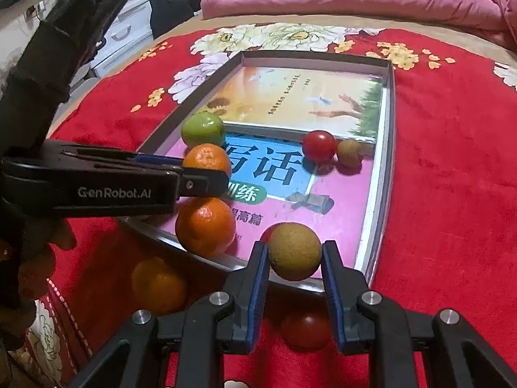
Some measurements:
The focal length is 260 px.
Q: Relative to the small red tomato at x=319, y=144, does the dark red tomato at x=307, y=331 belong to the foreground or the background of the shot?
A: the foreground
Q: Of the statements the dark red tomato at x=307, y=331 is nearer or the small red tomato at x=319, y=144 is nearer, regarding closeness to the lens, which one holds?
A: the dark red tomato is nearer
